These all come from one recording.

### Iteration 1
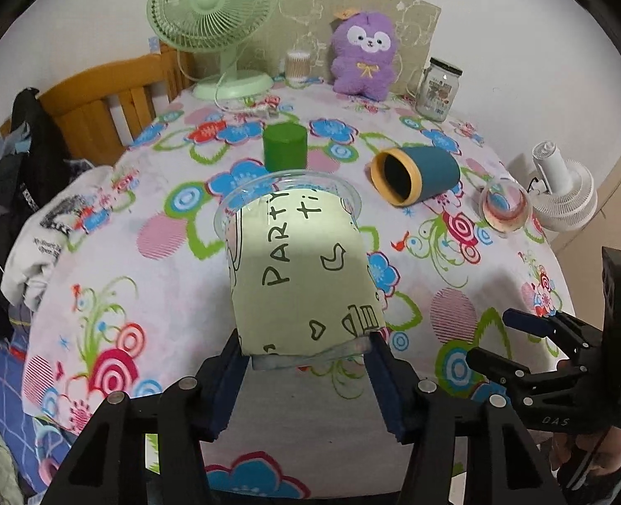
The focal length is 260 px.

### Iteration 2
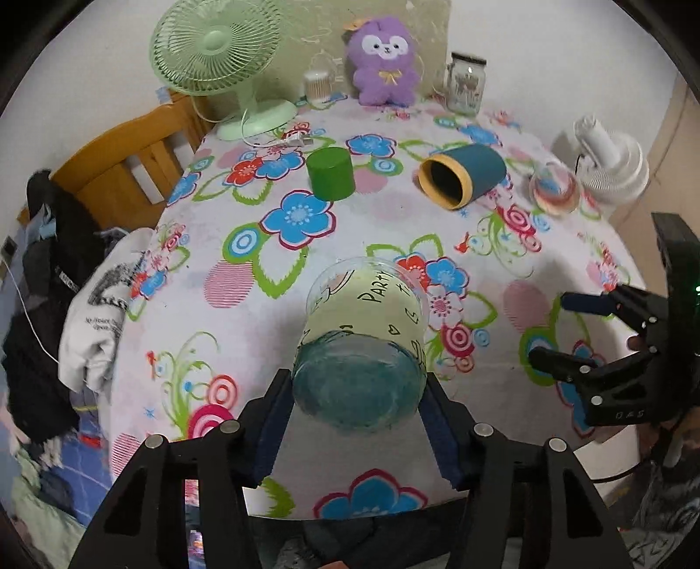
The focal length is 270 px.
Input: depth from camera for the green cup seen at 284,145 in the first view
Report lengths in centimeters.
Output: 25.3
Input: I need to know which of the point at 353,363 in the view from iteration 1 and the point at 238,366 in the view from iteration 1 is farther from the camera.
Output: point at 353,363 in the view from iteration 1
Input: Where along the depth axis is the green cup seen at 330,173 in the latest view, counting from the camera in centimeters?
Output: 26.1
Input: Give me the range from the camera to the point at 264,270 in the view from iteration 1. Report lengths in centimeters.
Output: 10.7
